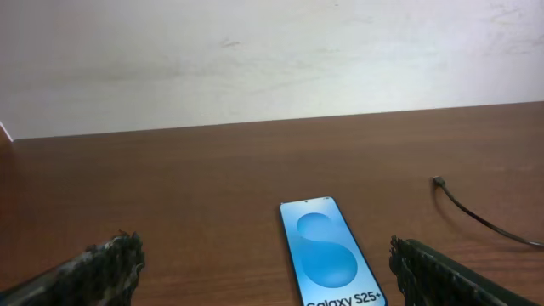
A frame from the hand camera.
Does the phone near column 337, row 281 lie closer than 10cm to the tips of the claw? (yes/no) no
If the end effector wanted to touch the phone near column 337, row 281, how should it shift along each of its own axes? right: 6.3cm / down: 15.5cm / forward: 11.3cm
